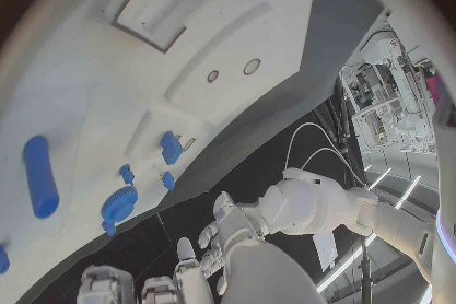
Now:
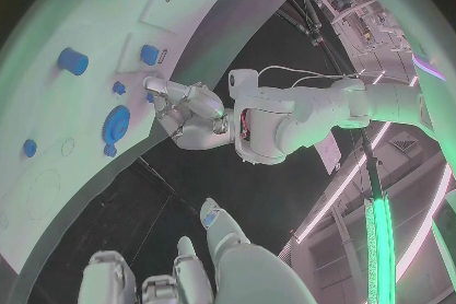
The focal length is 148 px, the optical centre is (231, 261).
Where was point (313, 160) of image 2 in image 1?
[310, 255]
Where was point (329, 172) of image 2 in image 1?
[323, 269]
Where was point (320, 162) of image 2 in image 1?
[317, 259]
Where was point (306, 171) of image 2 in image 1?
[302, 264]
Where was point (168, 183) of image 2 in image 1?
[168, 234]
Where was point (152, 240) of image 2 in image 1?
[138, 287]
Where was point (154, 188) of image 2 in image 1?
[153, 235]
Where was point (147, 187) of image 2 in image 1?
[146, 231]
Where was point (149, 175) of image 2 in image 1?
[151, 220]
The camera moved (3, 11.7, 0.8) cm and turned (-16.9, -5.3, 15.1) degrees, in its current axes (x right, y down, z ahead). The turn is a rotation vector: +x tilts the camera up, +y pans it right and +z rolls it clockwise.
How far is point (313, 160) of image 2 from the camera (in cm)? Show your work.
In image 1: (310, 255)
Lens distortion: too large to triangulate
Estimated depth ≈ 98.2 cm
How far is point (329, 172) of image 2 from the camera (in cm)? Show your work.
In image 1: (323, 269)
Lens distortion: too large to triangulate
Estimated depth ≈ 102.0 cm
